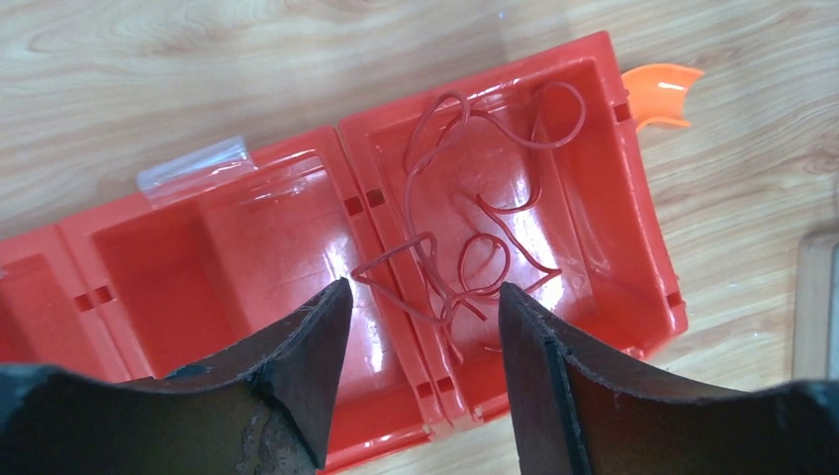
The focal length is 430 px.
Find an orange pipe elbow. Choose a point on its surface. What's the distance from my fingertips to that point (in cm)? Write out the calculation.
Where the fingertips would meet: pixel (423, 291), depth ≈ 14.9 cm
Orange pipe elbow: pixel (656, 83), depth ≈ 24.1 cm
Ahead = object depth − fingertip depth = 24.1 − 14.9 = 9.2 cm
Right of the fingertips ≈ 13.2 cm
Down from the fingertips ≈ -10.7 cm
Distance = √(ahead² + right² + down²) = √(9.2² + 13.2² + (-10.7)²) = 19.3 cm
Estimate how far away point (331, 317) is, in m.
0.12
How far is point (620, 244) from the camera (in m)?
0.21
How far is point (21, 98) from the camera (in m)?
0.24
